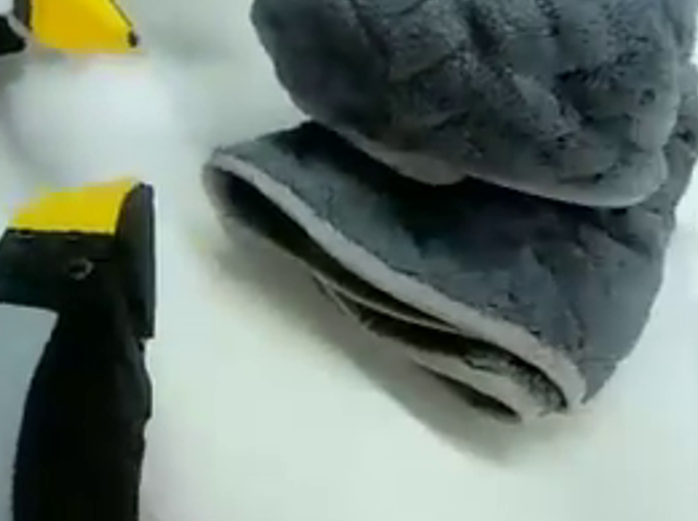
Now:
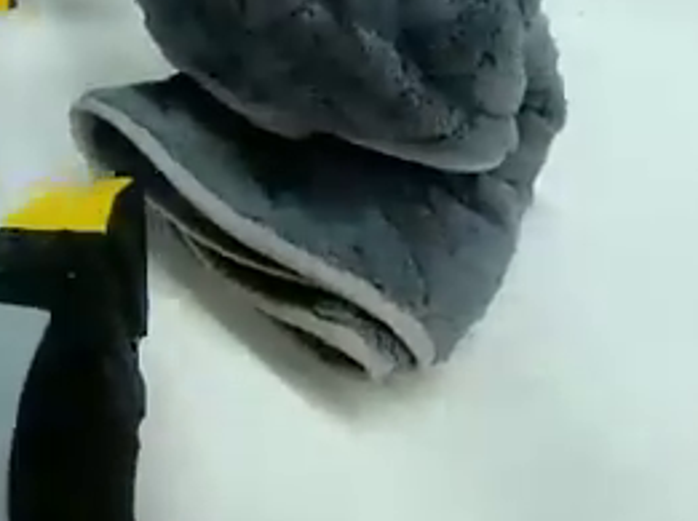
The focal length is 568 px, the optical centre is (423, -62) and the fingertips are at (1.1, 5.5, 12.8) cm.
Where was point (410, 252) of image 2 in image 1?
[566, 296]
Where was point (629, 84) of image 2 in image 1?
out of view
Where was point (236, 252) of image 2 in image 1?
[384, 304]
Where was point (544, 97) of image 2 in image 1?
[688, 122]
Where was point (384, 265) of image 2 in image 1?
[540, 311]
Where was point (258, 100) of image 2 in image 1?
[406, 149]
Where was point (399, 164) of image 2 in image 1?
[551, 204]
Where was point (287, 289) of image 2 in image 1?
[438, 339]
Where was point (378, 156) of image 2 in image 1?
[530, 198]
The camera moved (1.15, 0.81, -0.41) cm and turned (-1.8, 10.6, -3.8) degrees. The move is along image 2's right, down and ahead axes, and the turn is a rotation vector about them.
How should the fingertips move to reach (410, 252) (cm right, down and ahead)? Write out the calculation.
Match in image 1: (566, 296)
Lens distortion: too large to triangulate
Depth ≈ 14.3 cm
Right of the camera ≈ -0.4 cm
Down from the camera ≈ 8.9 cm
From the fingertips = (right, down, depth) - fingertips = (-0.4, 8.9, 14.3) - (1.1, 5.5, 12.8) = (-1.5, 3.4, 1.5) cm
Between the fingers? no
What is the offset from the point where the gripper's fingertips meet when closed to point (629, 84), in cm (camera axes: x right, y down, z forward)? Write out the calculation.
Match in image 1: out of view, so can't triangulate
Depth ≈ 34.2 cm
Right of the camera ≈ 13.3 cm
Down from the camera ≈ 9.5 cm
From the fingertips = (right, down, depth) - fingertips = (13.3, 9.5, 34.2) - (1.1, 5.5, 12.8) = (12.2, 4.0, 21.4) cm
Between the fingers? no
